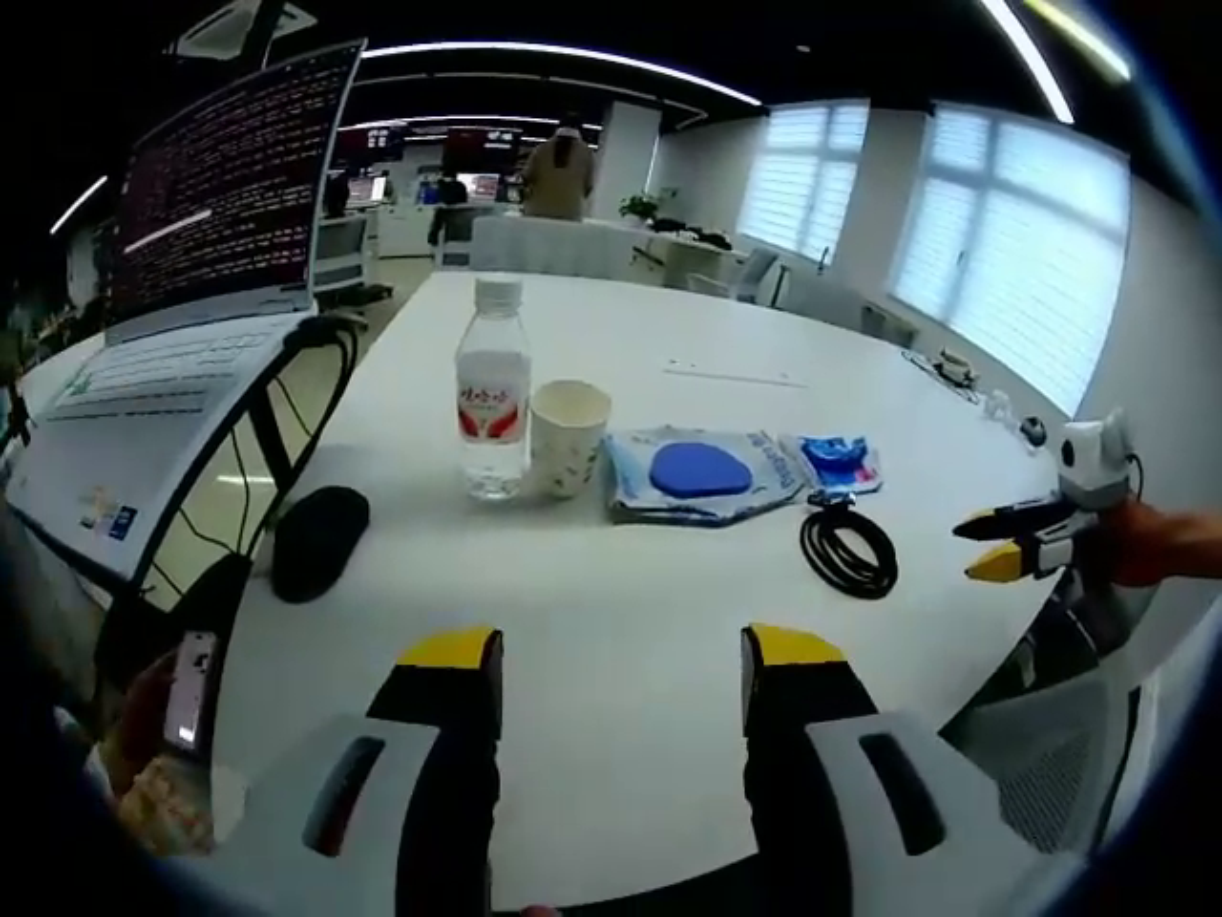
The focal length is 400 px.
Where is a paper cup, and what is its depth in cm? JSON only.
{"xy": [566, 436], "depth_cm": 28.8}
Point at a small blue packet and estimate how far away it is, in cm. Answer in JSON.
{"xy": [835, 459], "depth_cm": 43.6}
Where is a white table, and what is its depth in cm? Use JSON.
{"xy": [629, 631], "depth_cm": 24.5}
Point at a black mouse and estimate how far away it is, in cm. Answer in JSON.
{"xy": [316, 543], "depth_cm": 21.5}
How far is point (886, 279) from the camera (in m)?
2.305
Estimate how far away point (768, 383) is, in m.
0.653
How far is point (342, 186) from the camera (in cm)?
180.9
